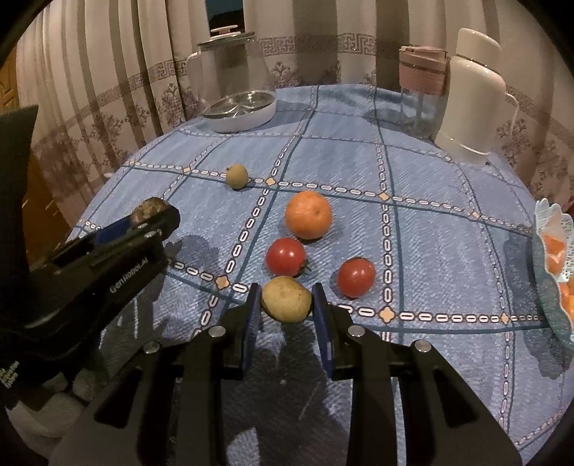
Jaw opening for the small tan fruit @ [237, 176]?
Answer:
2.6 centimeters
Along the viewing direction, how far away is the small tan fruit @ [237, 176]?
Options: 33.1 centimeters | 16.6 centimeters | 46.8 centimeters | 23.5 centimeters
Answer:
23.5 centimeters
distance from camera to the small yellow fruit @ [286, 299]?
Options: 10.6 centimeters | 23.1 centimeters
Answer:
10.6 centimeters
